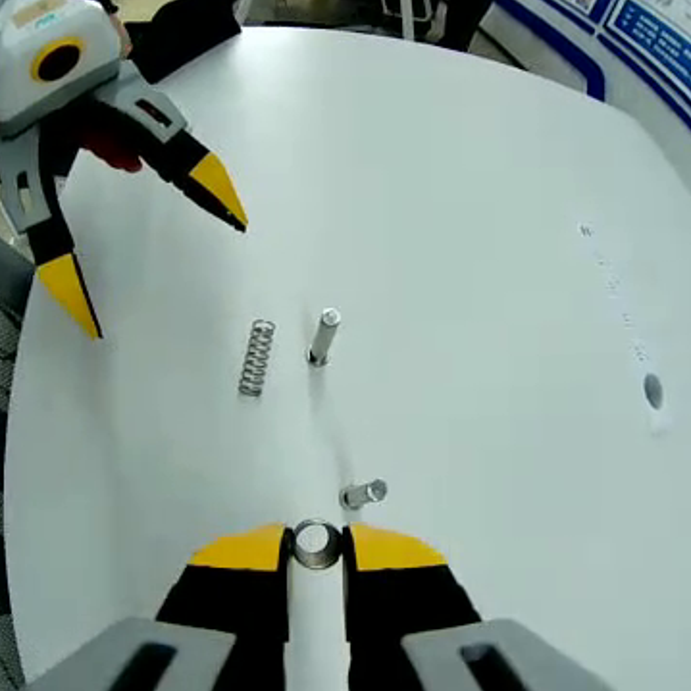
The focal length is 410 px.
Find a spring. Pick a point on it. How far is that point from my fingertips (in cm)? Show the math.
Where the fingertips would meet: at (328, 521), depth ≈ 12.5 cm
Spring: at (264, 330), depth ≈ 28.8 cm
Ahead = object depth − fingertip depth = 28.8 − 12.5 = 16.3 cm
Right of the fingertips ≈ -4.1 cm
Down from the fingertips ≈ -6.5 cm
Total distance = √(ahead² + right² + down²) = √(16.3² + (-4.1)² + (-6.5)²) = 18.0 cm
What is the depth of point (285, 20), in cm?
199.5
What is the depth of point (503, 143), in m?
0.47
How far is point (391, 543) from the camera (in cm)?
9.2
